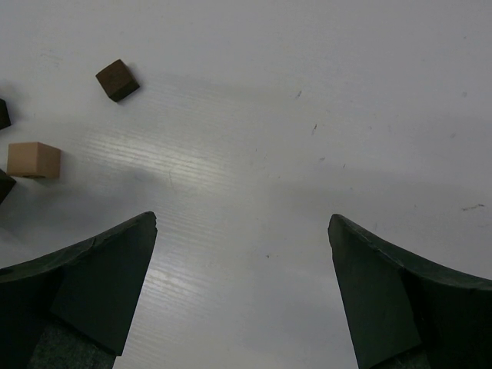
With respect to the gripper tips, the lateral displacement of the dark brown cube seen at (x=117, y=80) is 12.4 centimetres left.
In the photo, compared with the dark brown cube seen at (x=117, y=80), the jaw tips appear lower.
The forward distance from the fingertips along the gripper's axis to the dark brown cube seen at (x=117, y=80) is 17.5 centimetres.
